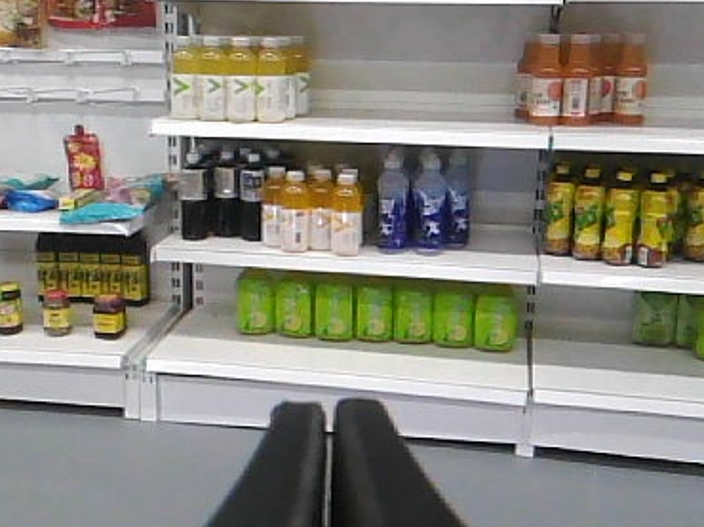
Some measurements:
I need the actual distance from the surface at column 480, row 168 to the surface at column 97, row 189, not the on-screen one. Around 0.96 m.
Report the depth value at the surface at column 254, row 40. Around 2.03 m.
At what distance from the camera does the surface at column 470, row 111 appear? Around 2.24 m.
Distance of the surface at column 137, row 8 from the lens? Around 2.27 m.
